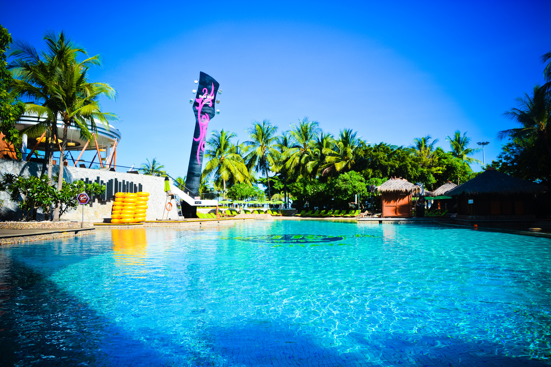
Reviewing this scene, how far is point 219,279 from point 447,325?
4.24m

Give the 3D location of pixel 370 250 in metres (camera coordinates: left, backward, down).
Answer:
(-3.12, -10.30, 2.22)

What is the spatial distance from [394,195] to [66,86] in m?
23.5

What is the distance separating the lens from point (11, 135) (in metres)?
12.0

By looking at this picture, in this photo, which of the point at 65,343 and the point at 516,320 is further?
the point at 516,320

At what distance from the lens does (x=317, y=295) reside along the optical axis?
5.58 m

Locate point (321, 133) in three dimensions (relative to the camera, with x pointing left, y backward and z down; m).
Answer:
(-5.01, -33.78, -5.43)

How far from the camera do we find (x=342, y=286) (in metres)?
6.12

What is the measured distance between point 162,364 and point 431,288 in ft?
16.2

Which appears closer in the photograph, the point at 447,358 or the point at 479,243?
the point at 447,358

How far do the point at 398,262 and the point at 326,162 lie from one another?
24216 millimetres

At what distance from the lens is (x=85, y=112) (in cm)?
1506

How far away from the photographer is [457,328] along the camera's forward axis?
4.24 m

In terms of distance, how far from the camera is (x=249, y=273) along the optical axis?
7246 mm

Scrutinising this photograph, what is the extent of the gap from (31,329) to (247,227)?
52.9 ft

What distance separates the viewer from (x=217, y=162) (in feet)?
105

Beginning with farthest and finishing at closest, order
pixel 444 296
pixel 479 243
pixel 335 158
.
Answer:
pixel 335 158 > pixel 479 243 > pixel 444 296

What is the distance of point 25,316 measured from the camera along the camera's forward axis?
442cm

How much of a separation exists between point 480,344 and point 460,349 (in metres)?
0.32

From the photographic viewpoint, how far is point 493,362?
3371mm

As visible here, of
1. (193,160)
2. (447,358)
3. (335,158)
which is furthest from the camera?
(335,158)

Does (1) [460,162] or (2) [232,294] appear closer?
(2) [232,294]

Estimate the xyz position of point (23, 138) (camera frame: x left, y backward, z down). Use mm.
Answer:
(16486, -20453, -2972)
